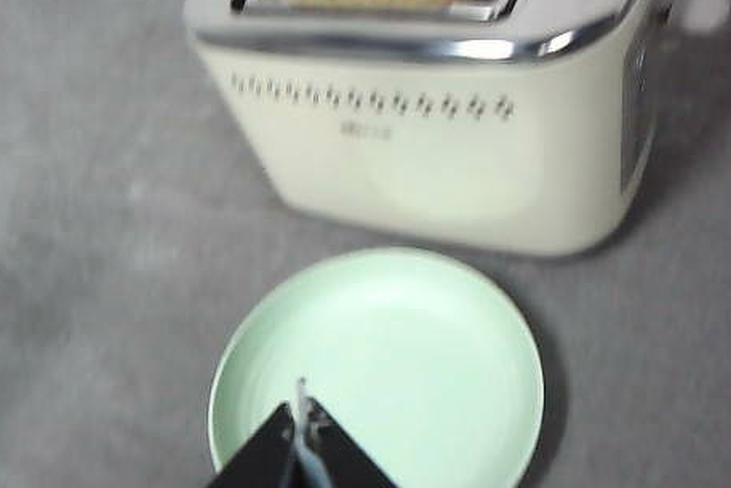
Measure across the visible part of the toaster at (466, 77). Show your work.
Real size ~ 24.7 cm
Opposite edges: (211, 77), (658, 77)
Size in pixels = 658 - 211 = 447 px
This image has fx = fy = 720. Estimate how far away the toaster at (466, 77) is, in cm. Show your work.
Depth = focal length * real size / size in pixels = 720 * 24.7 / 447 = 39.8 cm
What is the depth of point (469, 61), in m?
0.325
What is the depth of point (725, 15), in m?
0.515
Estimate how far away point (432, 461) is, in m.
0.408
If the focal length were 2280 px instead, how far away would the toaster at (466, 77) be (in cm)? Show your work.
Depth = focal length * real size / size in pixels = 2280 * 24.7 / 447 = 126.0 cm
